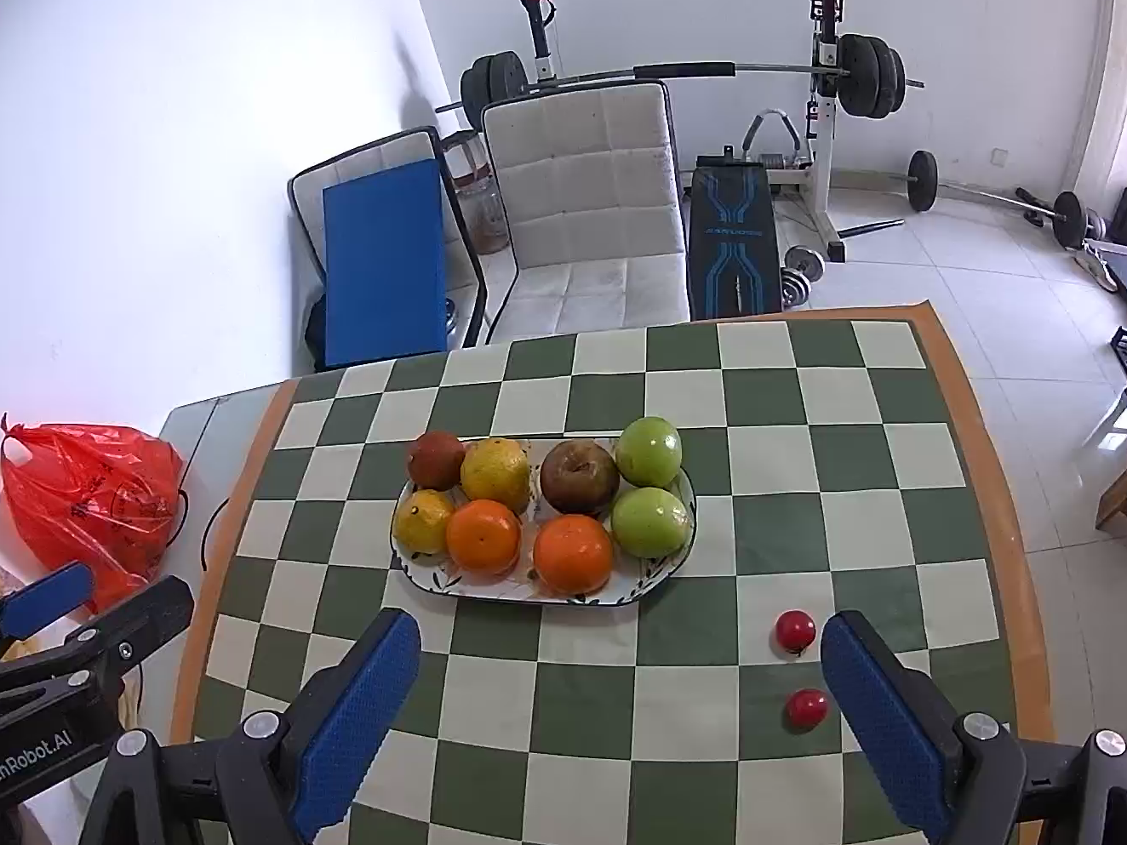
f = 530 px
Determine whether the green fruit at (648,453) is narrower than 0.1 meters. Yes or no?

Yes

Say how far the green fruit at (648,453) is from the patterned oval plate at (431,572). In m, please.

0.217 meters

